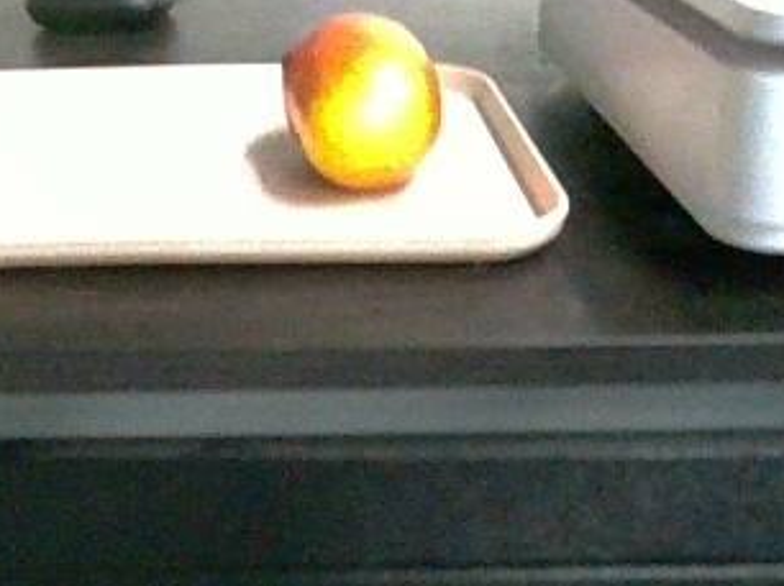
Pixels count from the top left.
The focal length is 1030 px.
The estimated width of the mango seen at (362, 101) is 61 mm.
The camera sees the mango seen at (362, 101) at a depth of 380 mm.
